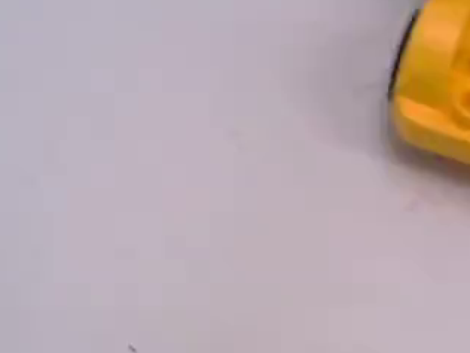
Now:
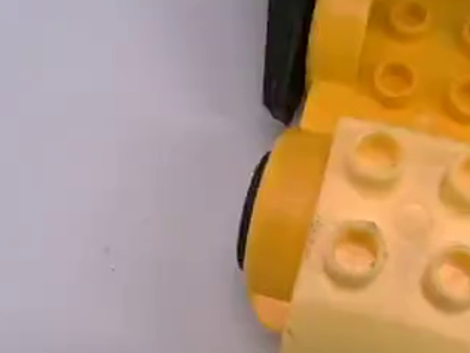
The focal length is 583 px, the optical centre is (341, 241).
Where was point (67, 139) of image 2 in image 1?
[205, 56]
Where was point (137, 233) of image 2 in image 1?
[262, 120]
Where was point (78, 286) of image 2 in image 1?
[215, 158]
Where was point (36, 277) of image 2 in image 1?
[182, 152]
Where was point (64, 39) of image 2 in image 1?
out of view
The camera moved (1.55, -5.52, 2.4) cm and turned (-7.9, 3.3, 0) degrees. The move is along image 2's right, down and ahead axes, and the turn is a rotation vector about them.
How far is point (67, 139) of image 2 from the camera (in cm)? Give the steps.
Match in image 1: (205, 56)
Lens distortion: small
Corrected for the turn = (205, 56) rotated by (7.9, -3.3, 0) degrees = (160, -41)
Shift in y = -41 - 139 = -180 px
Pixels from centre = -41 - 241 = -282 px
Depth = (focal length * move down - pixels from centre * move ahead) / shift = (583 * (-5.52) - (-282) * 2.4) / (-180) = (-3218.16 - (-676.8)) / (-180) = -2541.36 / (-180) = 14.1 cm
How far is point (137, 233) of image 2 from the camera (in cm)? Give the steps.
Match in image 1: (262, 120)
Lens distortion: small
Corrected for the turn = (262, 120) rotated by (7.9, -3.3, 0) degrees = (224, 31)
Shift in y = 31 - 233 = -202 px
Pixels from centre = 31 - 241 = -210 px
Depth = (focal length * move down - pixels from centre * move ahead) / shift = (583 * (-5.52) - (-210) * 2.4) / (-202) = (-3218.16 - (-504)) / (-202) = -2714.16 / (-202) = 13.4 cm
